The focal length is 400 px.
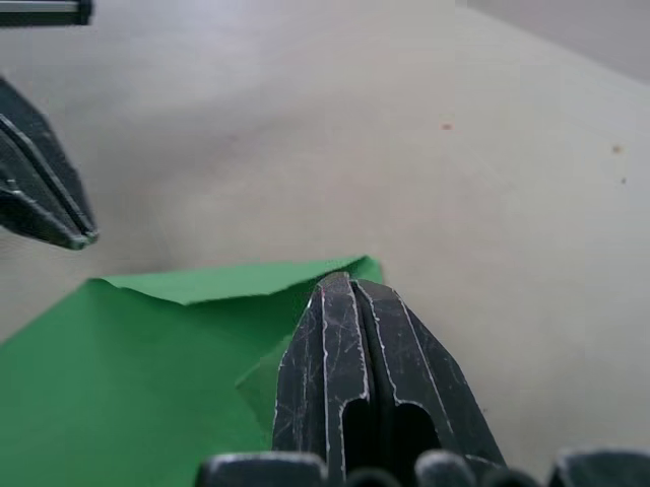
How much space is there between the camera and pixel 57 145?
0.12 m

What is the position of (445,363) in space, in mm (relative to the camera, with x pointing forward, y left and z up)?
(67, -20, -21)

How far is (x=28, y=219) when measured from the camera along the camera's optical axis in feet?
0.35

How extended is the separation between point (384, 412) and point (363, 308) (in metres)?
0.02

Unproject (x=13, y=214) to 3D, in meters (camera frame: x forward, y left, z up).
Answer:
(0.108, 0.086, 0.007)

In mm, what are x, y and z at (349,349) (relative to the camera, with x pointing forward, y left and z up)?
(66, -4, -18)

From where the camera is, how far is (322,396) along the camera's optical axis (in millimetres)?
60

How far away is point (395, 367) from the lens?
0.204 ft

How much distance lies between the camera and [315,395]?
2.39 inches

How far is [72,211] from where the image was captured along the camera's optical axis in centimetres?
11.0

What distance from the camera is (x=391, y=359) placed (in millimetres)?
64

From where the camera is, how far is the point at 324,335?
0.223 feet

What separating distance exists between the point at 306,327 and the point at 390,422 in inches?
0.92

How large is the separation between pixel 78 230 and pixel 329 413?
0.305 ft

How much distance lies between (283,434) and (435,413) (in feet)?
0.07

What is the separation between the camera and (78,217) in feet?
0.36
